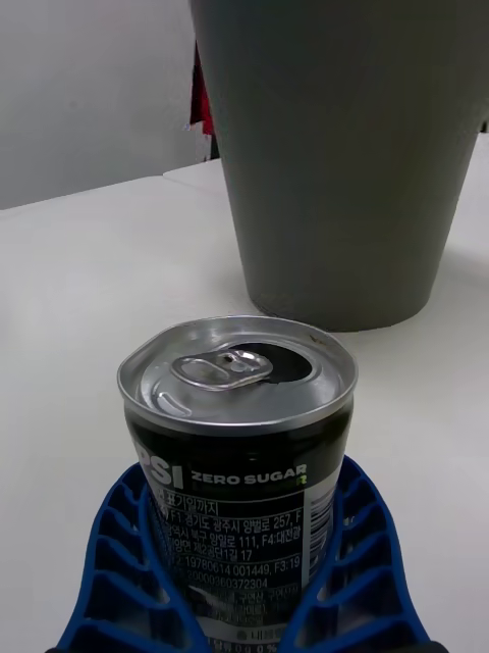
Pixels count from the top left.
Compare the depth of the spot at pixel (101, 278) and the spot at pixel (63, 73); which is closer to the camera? That would be the spot at pixel (101, 278).
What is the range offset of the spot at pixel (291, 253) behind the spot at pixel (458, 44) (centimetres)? I'd say 7.6 centimetres.
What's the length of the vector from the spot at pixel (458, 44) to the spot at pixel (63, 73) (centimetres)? Best guess: 70.4 centimetres.
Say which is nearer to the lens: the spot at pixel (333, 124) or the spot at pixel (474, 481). The closer one is the spot at pixel (474, 481).
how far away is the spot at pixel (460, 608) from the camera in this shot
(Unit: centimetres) Somewhere near 14.0 centimetres.
